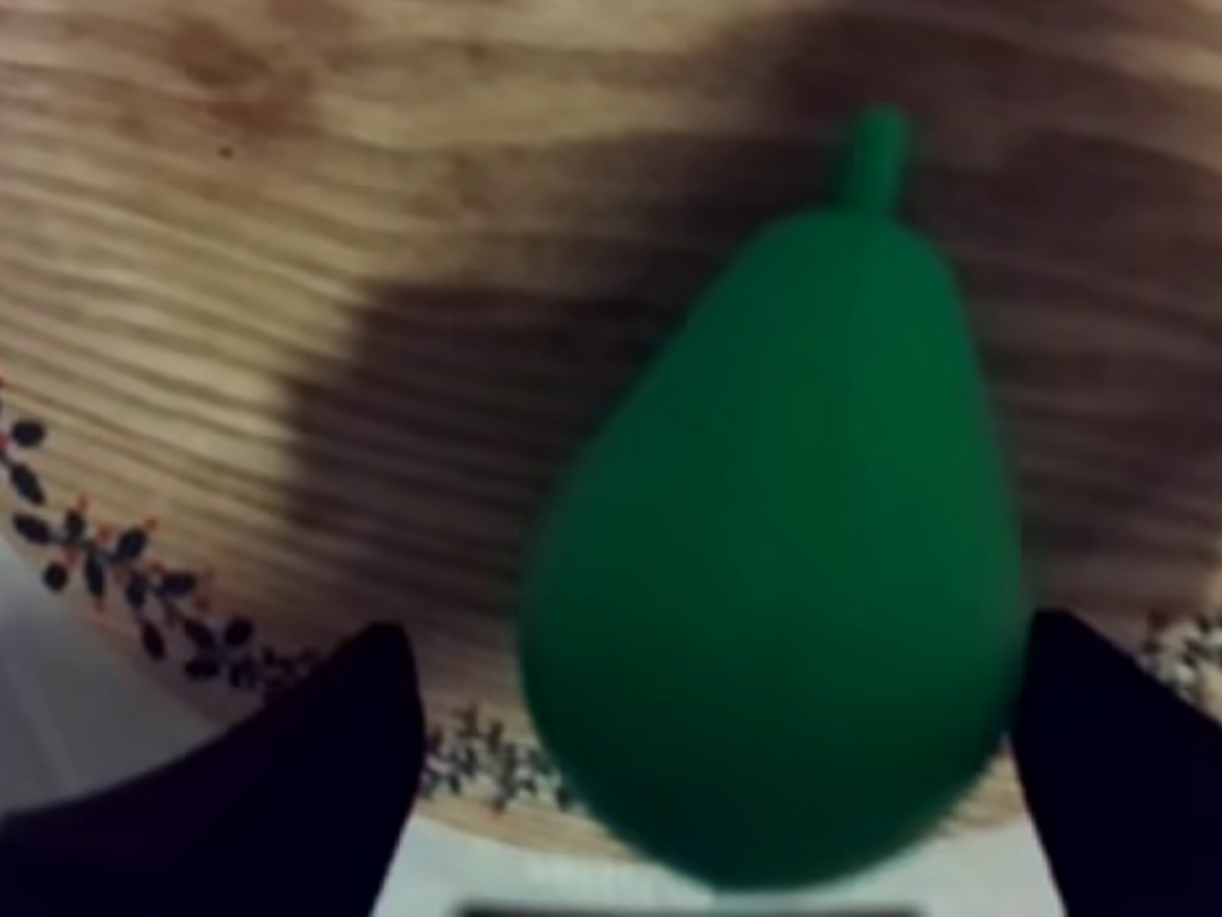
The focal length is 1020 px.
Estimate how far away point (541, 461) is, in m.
0.146
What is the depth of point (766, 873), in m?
0.107
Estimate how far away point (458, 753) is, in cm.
16.1
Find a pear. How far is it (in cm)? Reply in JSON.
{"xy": [779, 589], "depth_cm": 9.7}
